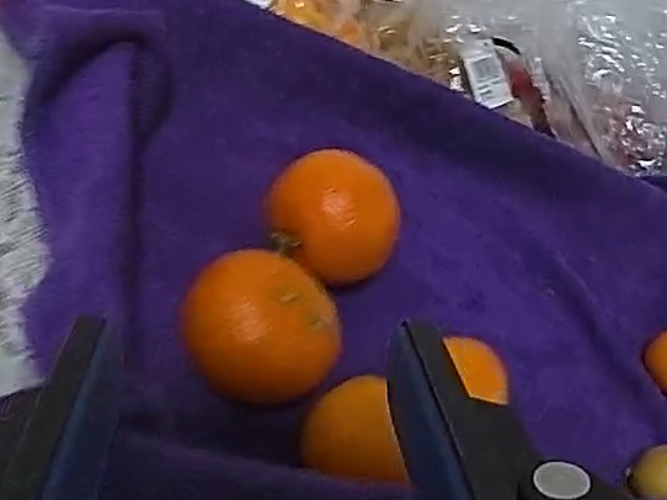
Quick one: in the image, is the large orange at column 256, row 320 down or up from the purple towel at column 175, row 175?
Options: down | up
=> down
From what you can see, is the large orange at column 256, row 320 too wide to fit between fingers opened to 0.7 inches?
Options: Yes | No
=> Yes
